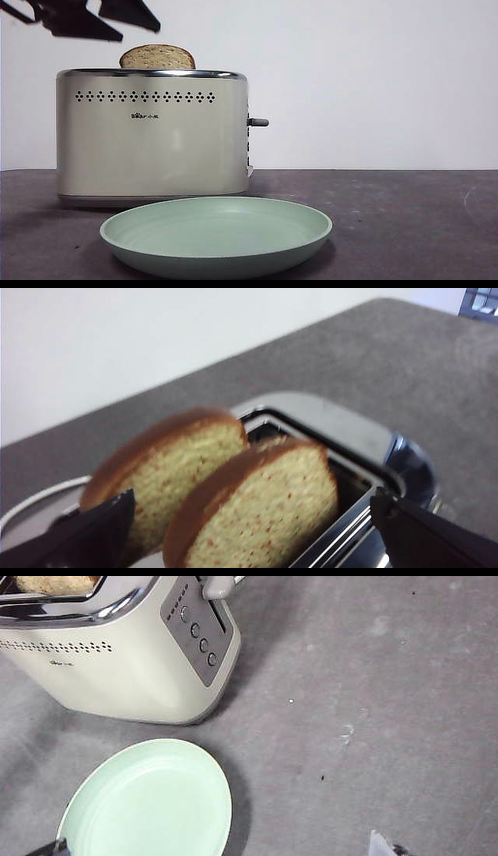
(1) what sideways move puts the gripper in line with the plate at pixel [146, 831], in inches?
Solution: left by 3.2
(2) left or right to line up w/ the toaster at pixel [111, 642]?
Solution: left
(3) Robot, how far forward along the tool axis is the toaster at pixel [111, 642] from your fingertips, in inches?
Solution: 11.1
